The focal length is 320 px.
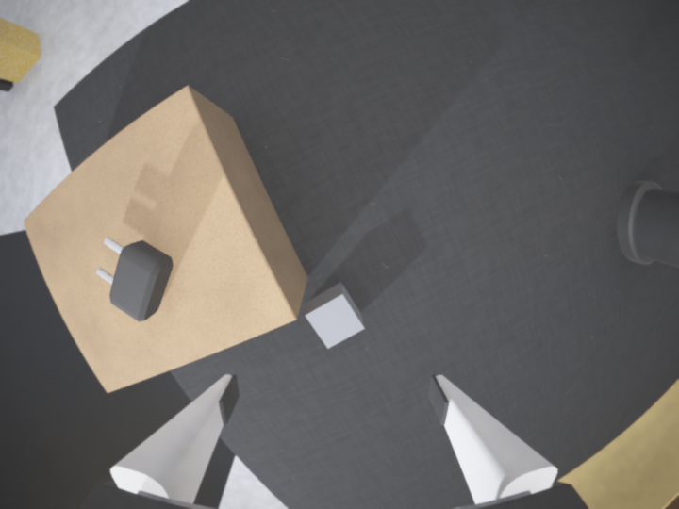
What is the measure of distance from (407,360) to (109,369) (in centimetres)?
23.3

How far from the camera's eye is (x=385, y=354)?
0.262m

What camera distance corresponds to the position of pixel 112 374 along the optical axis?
6.67 inches

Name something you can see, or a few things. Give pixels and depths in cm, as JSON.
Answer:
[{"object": "box", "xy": [187, 215], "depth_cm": 15.2}, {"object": "charger", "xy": [138, 278], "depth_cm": 13.4}, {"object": "block", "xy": [334, 315], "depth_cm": 22.1}]

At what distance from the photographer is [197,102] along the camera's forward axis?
146 mm

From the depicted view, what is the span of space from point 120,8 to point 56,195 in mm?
1432

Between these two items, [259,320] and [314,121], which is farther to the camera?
[314,121]

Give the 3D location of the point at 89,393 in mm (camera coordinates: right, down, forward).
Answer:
(-457, 254, 427)

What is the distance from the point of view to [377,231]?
242mm

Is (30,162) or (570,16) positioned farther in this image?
(30,162)

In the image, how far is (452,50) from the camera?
214mm

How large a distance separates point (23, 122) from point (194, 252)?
174.0cm

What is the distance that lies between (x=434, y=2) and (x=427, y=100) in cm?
9.5

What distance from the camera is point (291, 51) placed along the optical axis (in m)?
0.213

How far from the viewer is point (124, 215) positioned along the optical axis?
15.0cm

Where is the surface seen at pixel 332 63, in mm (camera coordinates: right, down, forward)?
(-5, -145, 216)

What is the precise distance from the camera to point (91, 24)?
0.854 m

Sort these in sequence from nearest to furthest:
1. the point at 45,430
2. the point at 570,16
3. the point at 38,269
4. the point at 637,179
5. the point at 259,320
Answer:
the point at 259,320
the point at 570,16
the point at 637,179
the point at 45,430
the point at 38,269
